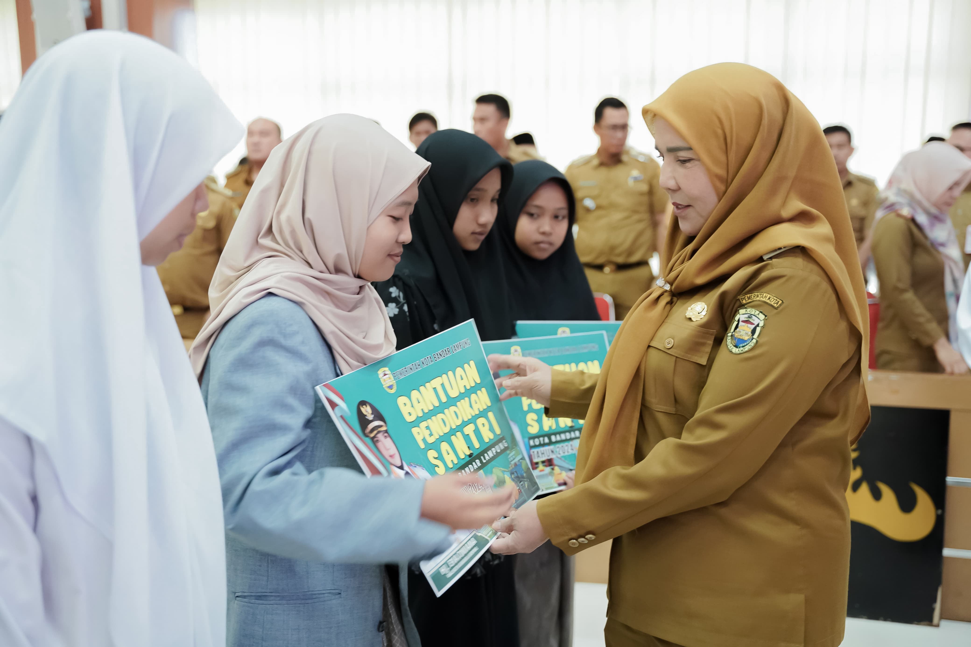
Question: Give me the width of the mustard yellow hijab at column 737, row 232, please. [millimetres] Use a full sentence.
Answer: In reality, the mustard yellow hijab at column 737, row 232 is 402 mm wide.

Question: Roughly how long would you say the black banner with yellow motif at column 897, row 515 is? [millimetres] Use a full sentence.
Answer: The true length of the black banner with yellow motif at column 897, row 515, not its pixel size, is 536 mm.

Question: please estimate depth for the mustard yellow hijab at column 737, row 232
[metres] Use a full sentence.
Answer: The depth of the mustard yellow hijab at column 737, row 232 is 1.509 m.

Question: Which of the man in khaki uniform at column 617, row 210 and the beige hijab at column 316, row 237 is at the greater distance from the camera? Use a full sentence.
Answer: Checking the man in khaki uniform at column 617, row 210 against the beige hijab at column 316, row 237, the farther from the camera turns out to be the man in khaki uniform.

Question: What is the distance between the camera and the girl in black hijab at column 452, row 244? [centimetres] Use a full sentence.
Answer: The estimated depth of the girl in black hijab at column 452, row 244 from the camera is 201.7 cm.

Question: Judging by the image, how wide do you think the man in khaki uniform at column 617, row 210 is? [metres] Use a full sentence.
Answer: The real-world width of the man in khaki uniform at column 617, row 210 is close to 0.367 m.

